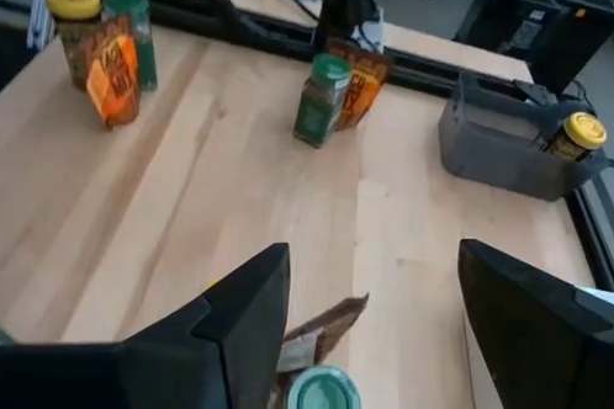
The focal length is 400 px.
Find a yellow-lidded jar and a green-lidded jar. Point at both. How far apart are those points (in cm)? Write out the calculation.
Yellow-lidded jar: at (580, 138), depth: about 47.0 cm
Green-lidded jar: at (324, 89), depth: about 43.9 cm
Gap across the image: about 30.6 cm
Depth gap = 47.0 - 43.9 = 3.1 cm
Distance = sqrt(gap across the image^2 + depth gap^2) = sqrt(30.6^2 + 3.1^2) = 30.8 cm
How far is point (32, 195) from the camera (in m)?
0.379
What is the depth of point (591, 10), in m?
2.055
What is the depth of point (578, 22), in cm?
210.6
